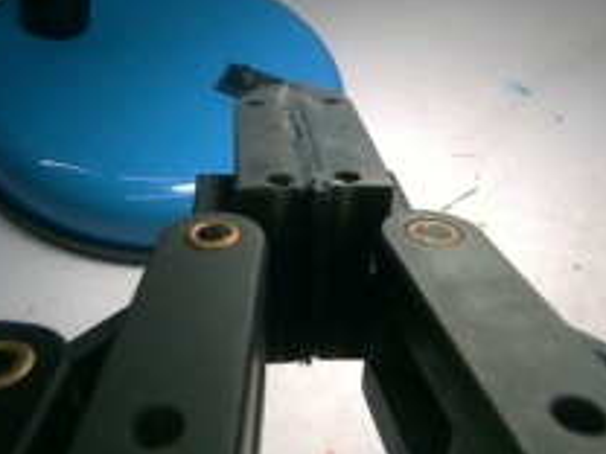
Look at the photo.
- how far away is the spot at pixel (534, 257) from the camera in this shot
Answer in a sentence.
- In camera coordinates, the spot at pixel (534, 257) has a depth of 23.3 centimetres.
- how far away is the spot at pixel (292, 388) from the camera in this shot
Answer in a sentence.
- In camera coordinates, the spot at pixel (292, 388) has a depth of 18.2 centimetres.
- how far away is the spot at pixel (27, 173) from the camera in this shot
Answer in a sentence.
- In camera coordinates, the spot at pixel (27, 173) has a depth of 18.1 centimetres.
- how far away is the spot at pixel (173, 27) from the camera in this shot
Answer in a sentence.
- In camera coordinates, the spot at pixel (173, 27) has a depth of 22.8 centimetres.
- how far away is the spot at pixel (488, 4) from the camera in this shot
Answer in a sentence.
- In camera coordinates, the spot at pixel (488, 4) has a depth of 33.8 centimetres.
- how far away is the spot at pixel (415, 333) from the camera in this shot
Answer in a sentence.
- In camera coordinates, the spot at pixel (415, 333) has a depth of 7.0 centimetres.
